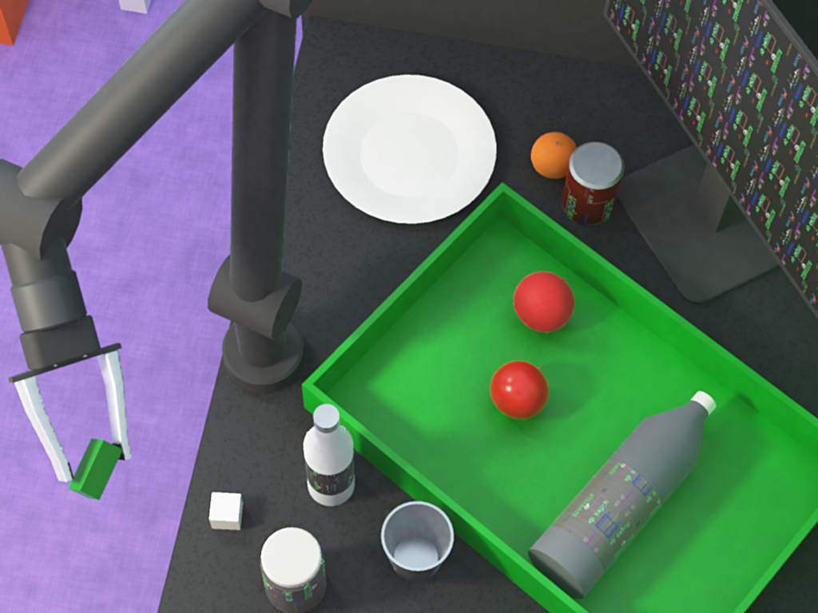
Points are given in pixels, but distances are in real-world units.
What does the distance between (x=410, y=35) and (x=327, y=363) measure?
0.580 metres

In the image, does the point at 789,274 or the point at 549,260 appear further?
the point at 549,260

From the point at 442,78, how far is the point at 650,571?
30.87 inches

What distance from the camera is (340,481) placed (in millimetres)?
2055

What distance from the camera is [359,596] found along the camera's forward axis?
2.075 m

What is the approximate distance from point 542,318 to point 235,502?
1.524 ft

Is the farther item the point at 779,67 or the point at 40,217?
the point at 779,67

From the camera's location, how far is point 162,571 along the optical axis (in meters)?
2.789

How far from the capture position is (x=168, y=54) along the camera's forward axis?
161.2 centimetres

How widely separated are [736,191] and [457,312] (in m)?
0.404

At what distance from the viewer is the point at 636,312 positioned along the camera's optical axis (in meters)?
2.230

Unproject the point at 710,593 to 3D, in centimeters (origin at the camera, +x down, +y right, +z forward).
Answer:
(36.0, 37.8, 208.2)

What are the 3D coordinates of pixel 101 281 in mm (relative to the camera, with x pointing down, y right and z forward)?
(-46, -560, 3025)

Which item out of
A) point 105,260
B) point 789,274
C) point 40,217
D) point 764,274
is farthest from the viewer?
point 105,260

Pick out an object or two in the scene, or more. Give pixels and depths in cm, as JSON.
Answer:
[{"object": "jar", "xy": [293, 571], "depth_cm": 196.2}, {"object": "monitor", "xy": [743, 139], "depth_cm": 207.5}]

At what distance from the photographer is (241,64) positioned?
1.689 metres

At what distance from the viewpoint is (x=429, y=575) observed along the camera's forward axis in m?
2.063

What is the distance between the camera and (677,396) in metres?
2.199
